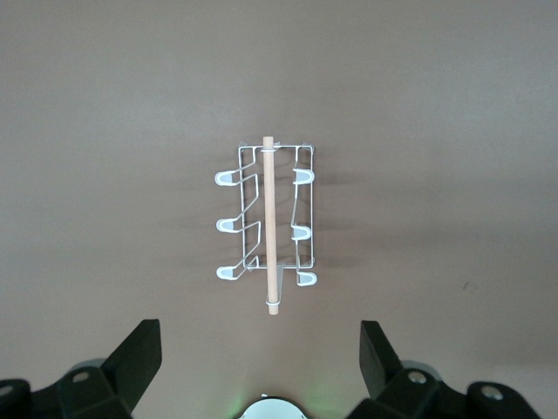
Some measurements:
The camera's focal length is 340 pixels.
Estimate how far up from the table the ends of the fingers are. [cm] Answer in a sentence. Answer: The drop is 47.3 cm.
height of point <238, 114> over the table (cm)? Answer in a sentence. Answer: Its height is 0.0 cm.
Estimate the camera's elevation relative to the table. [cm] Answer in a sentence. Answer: It's 62.1 cm up.
